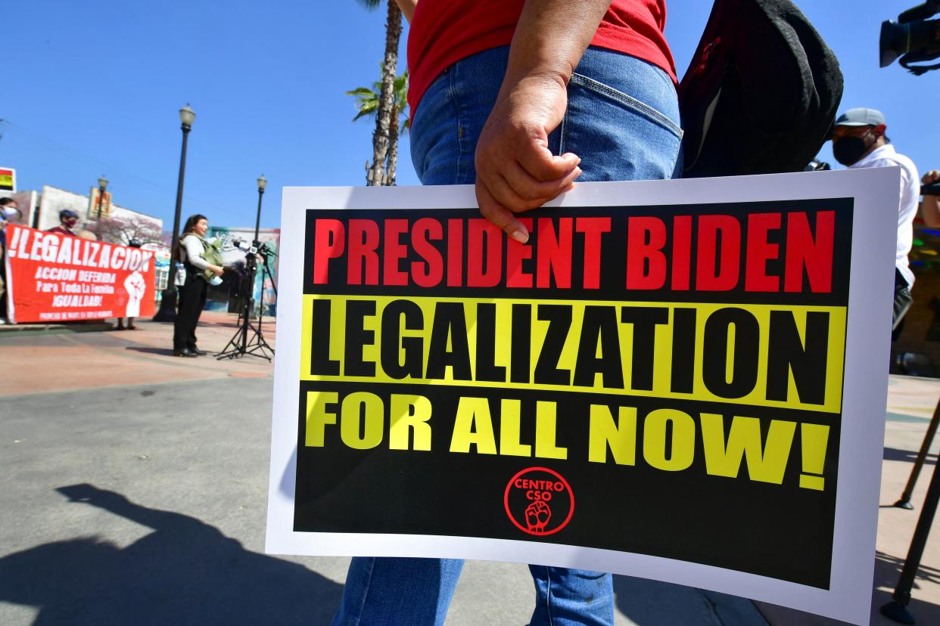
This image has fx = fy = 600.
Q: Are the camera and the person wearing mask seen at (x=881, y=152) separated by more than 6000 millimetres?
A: No.
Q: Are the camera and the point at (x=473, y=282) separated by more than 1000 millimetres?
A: Yes.
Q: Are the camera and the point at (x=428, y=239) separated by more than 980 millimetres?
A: Yes.
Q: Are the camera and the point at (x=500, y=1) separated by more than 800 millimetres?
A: Yes.
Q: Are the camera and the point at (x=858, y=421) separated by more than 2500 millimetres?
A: No.
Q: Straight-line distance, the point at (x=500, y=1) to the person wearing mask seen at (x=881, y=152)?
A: 2337 millimetres.
